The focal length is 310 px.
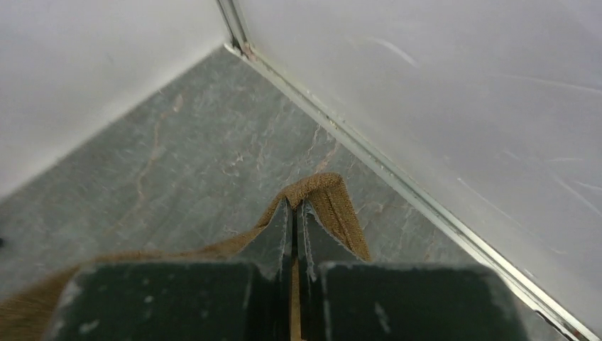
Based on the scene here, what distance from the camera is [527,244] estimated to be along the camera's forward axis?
0.342 m

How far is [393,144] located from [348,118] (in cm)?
8.3

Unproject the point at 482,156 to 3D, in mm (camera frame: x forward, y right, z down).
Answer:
(306, 184, -15)

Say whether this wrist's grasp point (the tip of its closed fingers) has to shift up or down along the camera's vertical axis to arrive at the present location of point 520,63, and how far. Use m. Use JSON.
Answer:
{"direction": "up", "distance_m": 0.094}

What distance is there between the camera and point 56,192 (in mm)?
489

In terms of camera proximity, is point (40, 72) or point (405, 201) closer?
point (405, 201)

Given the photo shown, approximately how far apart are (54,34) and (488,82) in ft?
1.756

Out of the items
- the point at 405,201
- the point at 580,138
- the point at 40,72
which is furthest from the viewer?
the point at 40,72

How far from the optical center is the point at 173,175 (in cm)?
47.1

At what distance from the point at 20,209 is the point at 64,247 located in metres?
0.121

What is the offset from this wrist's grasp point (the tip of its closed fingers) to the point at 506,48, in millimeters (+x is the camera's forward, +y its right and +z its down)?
(67, 149, -104)

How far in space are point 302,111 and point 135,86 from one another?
30.6cm

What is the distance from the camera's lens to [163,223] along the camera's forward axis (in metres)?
0.438

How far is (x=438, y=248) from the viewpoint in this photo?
1.216 feet

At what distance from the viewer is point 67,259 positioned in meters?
0.434

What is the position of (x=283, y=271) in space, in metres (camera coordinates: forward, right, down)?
(0.068, -0.004, 0.022)

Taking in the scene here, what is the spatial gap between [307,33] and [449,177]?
0.261 m

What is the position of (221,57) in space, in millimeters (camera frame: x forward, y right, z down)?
(572, -147, -214)

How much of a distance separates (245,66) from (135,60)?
18.5 centimetres

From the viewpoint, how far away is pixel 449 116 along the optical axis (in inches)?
12.05

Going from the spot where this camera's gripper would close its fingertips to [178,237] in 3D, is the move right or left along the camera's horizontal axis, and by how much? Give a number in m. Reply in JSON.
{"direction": "left", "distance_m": 0.166}

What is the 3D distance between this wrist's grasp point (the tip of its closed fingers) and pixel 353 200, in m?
0.273

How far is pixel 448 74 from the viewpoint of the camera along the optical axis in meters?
0.272

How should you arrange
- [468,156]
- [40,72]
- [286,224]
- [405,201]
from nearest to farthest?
1. [286,224]
2. [468,156]
3. [405,201]
4. [40,72]

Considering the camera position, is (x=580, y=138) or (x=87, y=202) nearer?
(x=580, y=138)

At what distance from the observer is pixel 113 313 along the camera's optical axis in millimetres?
31

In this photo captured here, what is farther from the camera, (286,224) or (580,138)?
(580,138)
